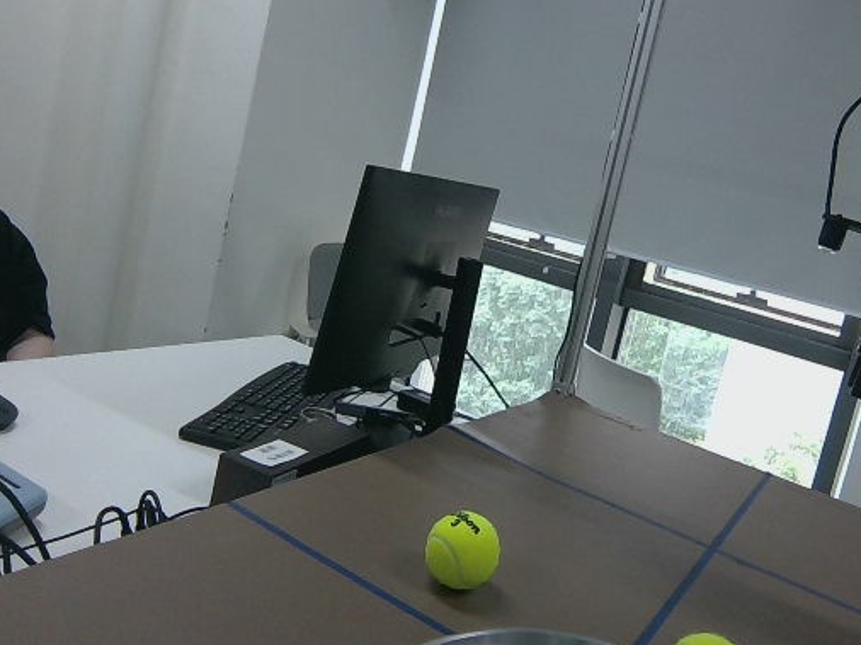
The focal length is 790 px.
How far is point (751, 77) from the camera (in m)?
2.508
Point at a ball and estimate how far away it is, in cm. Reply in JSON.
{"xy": [461, 543], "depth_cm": 70.2}
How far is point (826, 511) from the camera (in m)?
1.176
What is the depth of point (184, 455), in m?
1.084
